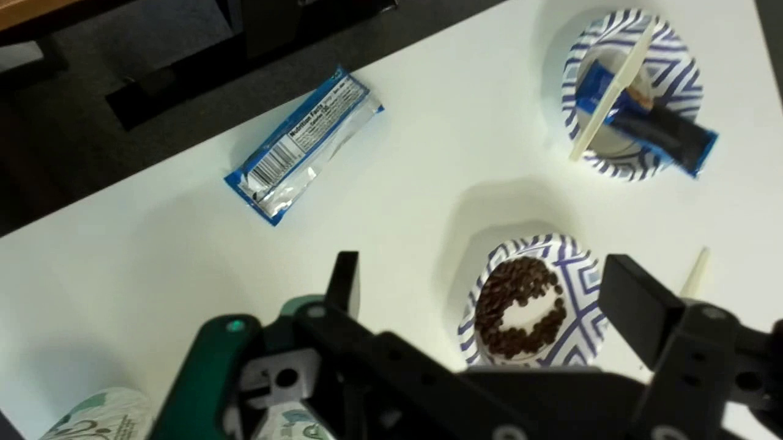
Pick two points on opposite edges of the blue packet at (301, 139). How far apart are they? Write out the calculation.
True span ≈ 4.3 cm
Opposite edges: (283, 122), (326, 163)
Span in the image = √((326 - 283)² + (163 - 122)²) = 59 px
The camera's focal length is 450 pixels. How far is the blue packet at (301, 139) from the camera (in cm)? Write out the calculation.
Distance from the camera = focal length · true span / span in the image = 450 · 4.3 / 59 = 32.8 cm
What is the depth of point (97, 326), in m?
0.323
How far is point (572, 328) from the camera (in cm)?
43.0
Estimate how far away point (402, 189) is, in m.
0.377
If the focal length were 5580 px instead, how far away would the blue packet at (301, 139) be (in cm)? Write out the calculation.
Distance from the camera = focal length · true span / span in the image = 5580 · 4.3 / 59 = 406.7 cm
